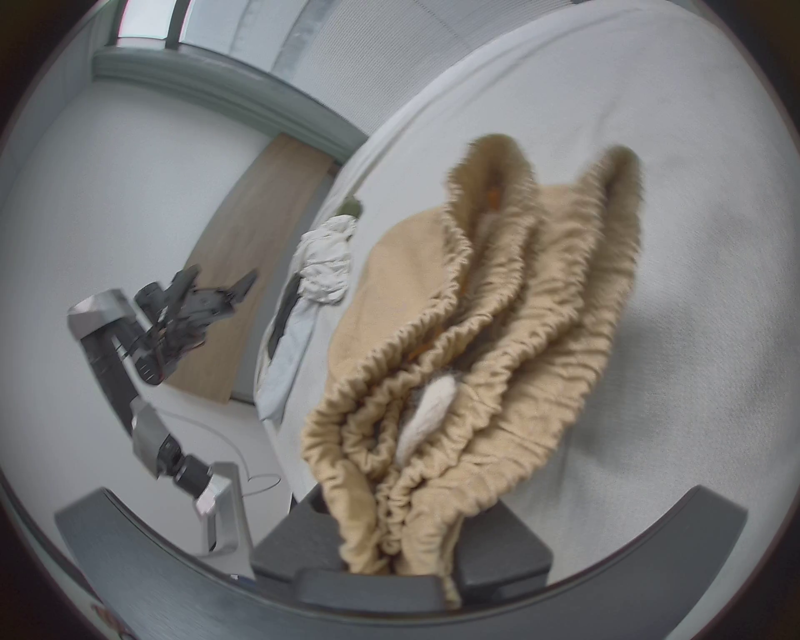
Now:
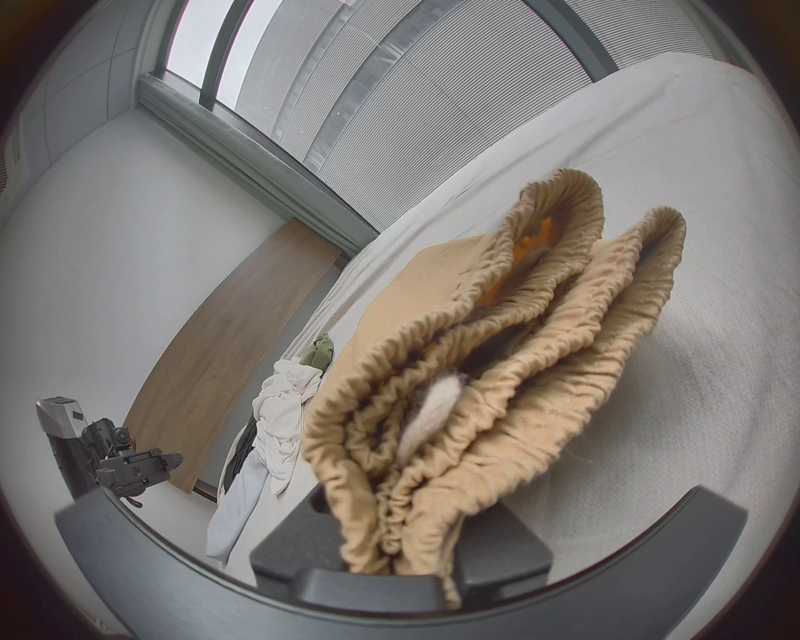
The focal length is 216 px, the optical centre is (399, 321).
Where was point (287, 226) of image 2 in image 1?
[275, 142]
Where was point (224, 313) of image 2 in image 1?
[232, 228]
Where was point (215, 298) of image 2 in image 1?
[220, 217]
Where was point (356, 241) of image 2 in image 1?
[347, 144]
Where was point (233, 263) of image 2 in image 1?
[229, 183]
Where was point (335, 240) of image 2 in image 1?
[325, 148]
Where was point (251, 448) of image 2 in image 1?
[295, 303]
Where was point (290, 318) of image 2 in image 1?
[295, 222]
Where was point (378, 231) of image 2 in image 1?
[365, 136]
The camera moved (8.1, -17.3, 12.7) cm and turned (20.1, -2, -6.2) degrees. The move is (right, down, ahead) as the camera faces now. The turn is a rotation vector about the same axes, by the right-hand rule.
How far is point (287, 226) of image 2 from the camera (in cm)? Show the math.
In image 1: (275, 142)
Lens distortion: too large to triangulate
Depth ≈ 114.8 cm
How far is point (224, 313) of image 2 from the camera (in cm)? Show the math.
In image 1: (232, 228)
Lens distortion: too large to triangulate
Depth ≈ 82.5 cm
